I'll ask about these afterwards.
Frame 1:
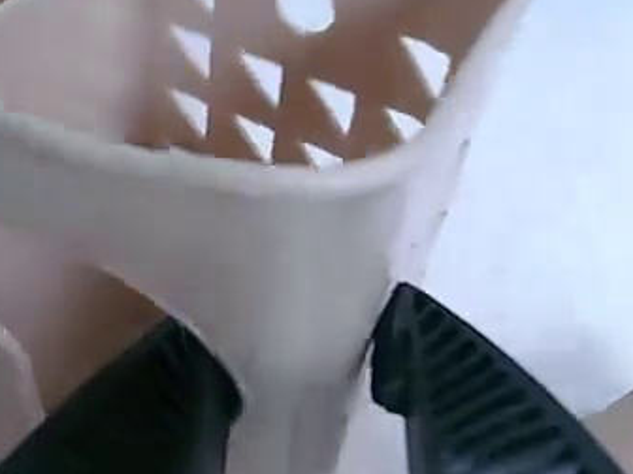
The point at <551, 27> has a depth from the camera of 32 cm.
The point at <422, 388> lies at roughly 11 cm from the camera.
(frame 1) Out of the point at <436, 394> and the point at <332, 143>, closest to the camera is the point at <436, 394>.
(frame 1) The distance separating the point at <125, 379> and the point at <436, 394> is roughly 4 cm.
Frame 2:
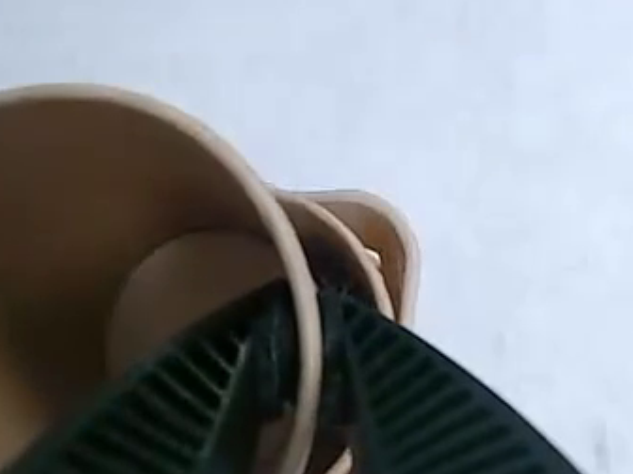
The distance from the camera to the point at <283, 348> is 13 cm.
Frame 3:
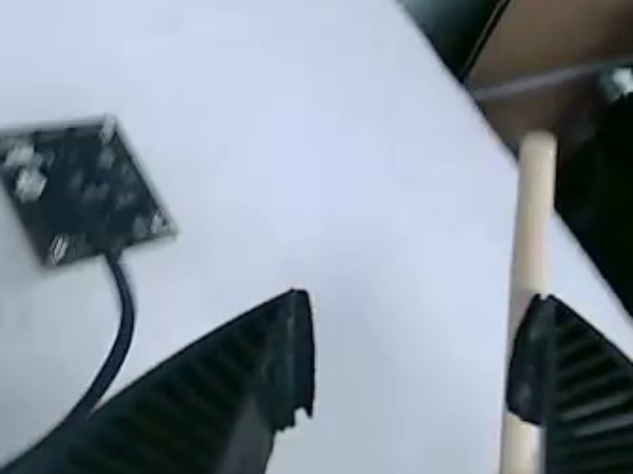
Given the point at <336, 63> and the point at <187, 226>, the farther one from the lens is the point at <336, 63>.
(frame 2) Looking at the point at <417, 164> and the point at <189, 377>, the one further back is the point at <417, 164>.
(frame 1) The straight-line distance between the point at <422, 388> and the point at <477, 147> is 20 cm.
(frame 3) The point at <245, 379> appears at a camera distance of 11 cm.
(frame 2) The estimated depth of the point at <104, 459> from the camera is 9 cm.
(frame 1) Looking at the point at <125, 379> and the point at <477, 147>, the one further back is the point at <477, 147>.
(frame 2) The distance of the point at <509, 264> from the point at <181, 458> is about 25 cm.
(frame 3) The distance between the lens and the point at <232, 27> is 44 cm.
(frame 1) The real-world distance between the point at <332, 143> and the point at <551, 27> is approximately 17 cm.
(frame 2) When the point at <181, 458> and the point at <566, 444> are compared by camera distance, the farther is the point at <566, 444>.
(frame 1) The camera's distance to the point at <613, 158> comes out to 30 cm.
